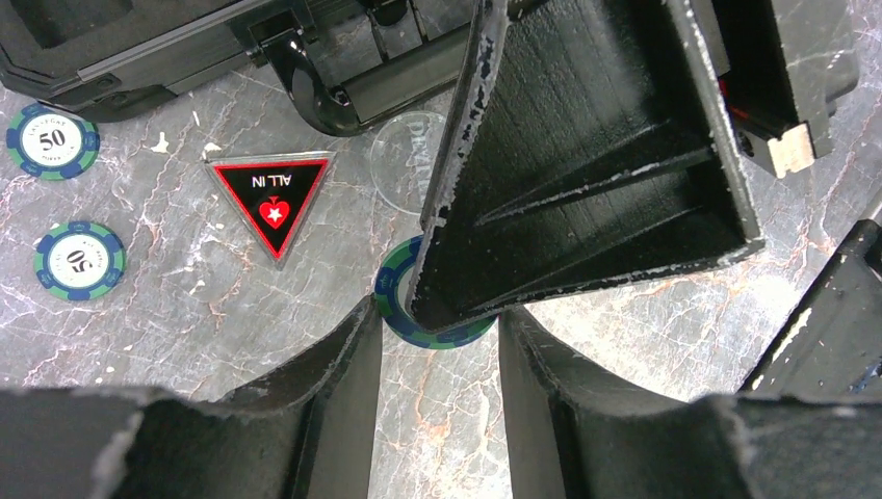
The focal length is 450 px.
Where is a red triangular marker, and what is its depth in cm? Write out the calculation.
Location: (270, 184)
Edge pixels: (270, 156), (279, 266)
Size in pixels = √((279 − 270)² + (266 − 156)²) = 110 px
Real size ≈ 5.8 cm
Depth = focal length × real size / size in pixels = 450 × 5.8 / 110 = 23.7 cm
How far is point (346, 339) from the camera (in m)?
0.105
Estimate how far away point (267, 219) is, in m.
0.235
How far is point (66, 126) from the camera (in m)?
0.225
